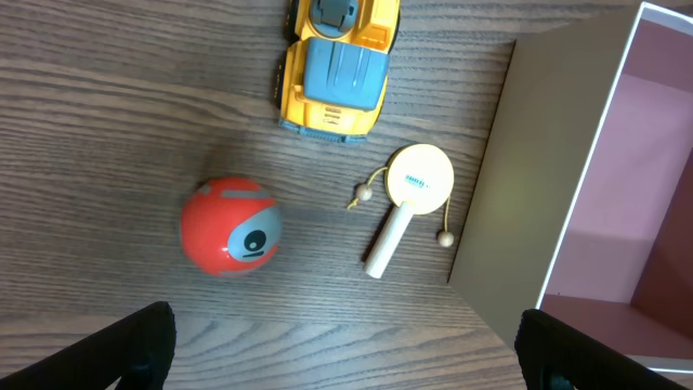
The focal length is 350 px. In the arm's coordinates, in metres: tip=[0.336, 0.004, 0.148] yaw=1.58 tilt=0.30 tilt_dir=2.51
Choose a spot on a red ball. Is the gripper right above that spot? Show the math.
Red ball: pixel (232, 218)
Where the gripper would land: (306, 196)
Error right in the picture ≈ -0.043 m
Error up in the picture ≈ 0.001 m
Picture right, in the arm's axes = (cos(yaw), sin(yaw)) = (cos(1.58), sin(1.58)) = (-0.009, 1.000)
Picture up, in the arm's axes = (-sin(yaw), cos(yaw)) = (-1.000, -0.009)
Move = error right × picture right + error up × picture up = -0.043 × (-0.009, 1.000) + 0.001 × (-1.000, -0.009) = (-0.001, -0.043) m
New position = tip + move = (0.336, 0.004) + (-0.001, -0.043) = (0.335, -0.039) m
Length of the move = √((-0.001)² + (-0.043)²) = 0.043 m
Lined up (within 0.02 m)? 0.043 ≥ 0.02, so no
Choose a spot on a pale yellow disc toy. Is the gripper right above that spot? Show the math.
Pale yellow disc toy: pixel (419, 178)
Where the gripper would land: (306, 196)
Error right in the picture ≈ 0.078 m
Error up in the picture ≈ 0.012 m
Picture right, in the arm's axes = (cos(yaw), sin(yaw)) = (cos(1.58), sin(1.58)) = (-0.009, 1.000)
Picture up, in the arm's axes = (-sin(yaw), cos(yaw)) = (-1.000, -0.009)
Move = error right × picture right + error up × picture up = 0.078 × (-0.009, 1.000) + 0.012 × (-1.000, -0.009) = (-0.013, 0.078) m
New position = tip + move = (0.336, 0.004) + (-0.013, 0.078) = (0.323, 0.082) m
Length of the move = √((-0.013)² + 0.078²) = 0.079 m
Lined up (within 0.02 m)? 0.079 ≥ 0.02, so no
